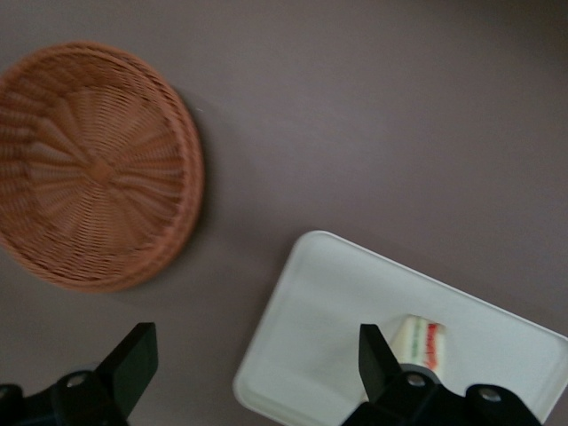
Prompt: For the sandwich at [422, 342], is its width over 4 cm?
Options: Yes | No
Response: Yes

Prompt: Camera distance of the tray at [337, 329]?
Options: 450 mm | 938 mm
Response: 450 mm

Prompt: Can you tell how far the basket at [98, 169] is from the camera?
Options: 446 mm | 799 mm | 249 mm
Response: 446 mm

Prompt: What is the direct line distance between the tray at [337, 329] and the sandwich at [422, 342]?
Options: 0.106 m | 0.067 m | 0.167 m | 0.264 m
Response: 0.106 m

